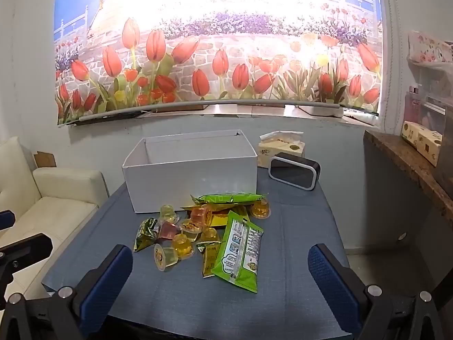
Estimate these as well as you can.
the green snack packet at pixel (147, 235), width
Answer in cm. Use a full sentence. The green snack packet at pixel (147, 235) is approximately 4 cm in width.
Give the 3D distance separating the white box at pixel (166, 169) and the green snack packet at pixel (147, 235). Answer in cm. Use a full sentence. From the white box at pixel (166, 169) to the green snack packet at pixel (147, 235) it is 14 cm.
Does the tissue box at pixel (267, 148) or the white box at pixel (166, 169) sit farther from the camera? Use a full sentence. Between the tissue box at pixel (267, 148) and the white box at pixel (166, 169), the one lying at greater depth is the tissue box.
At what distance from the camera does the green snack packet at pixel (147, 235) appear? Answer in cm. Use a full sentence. The camera is separated from the green snack packet at pixel (147, 235) by 37 cm.
